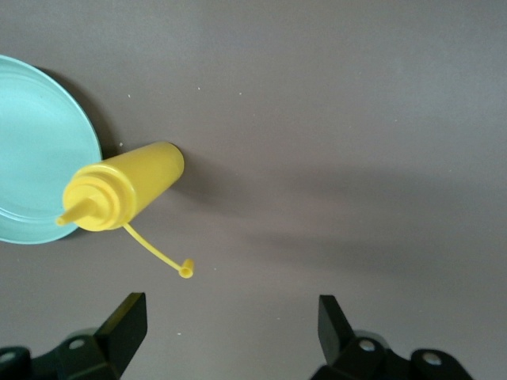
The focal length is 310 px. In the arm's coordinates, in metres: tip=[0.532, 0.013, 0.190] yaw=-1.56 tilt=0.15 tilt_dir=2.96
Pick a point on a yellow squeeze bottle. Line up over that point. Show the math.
Yellow squeeze bottle: at (108, 191)
Spot straight below the gripper: (248, 200)
Offset right in the image ≈ -0.083 m
Offset up in the image ≈ 0.050 m
Image right, in the arm's axes = (cos(yaw), sin(yaw)) = (cos(-1.56), sin(-1.56)) = (0.011, -1.000)
Image up, in the arm's axes = (-sin(yaw), cos(yaw)) = (1.000, 0.011)
Move = offset right × image right + offset up × image up = -0.083 × (0.011, -1.000) + 0.050 × (1.000, 0.011) = (0.049, 0.084) m
Target = tip + move = (0.532, 0.013) + (0.049, 0.084) = (0.581, 0.097) m
Length of the move = √(0.049² + 0.084²) = 0.097 m
Already lined up (within 0.02 m)? 0.097 ≥ 0.02, so no
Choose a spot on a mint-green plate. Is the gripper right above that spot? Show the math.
Mint-green plate: at (48, 138)
Spot straight below the gripper: (248, 200)
Offset right in the image ≈ -0.215 m
Offset up in the image ≈ 0.073 m
Image right, in the arm's axes = (cos(yaw), sin(yaw)) = (cos(-1.56), sin(-1.56)) = (0.011, -1.000)
Image up, in the arm's axes = (-sin(yaw), cos(yaw)) = (1.000, 0.011)
Move = offset right × image right + offset up × image up = -0.215 × (0.011, -1.000) + 0.073 × (1.000, 0.011) = (0.071, 0.216) m
Target = tip + move = (0.532, 0.013) + (0.071, 0.216) = (0.603, 0.229) m
Length of the move = √(0.071² + 0.216²) = 0.227 m
Lined up (within 0.02 m)? 0.227 ≥ 0.02, so no
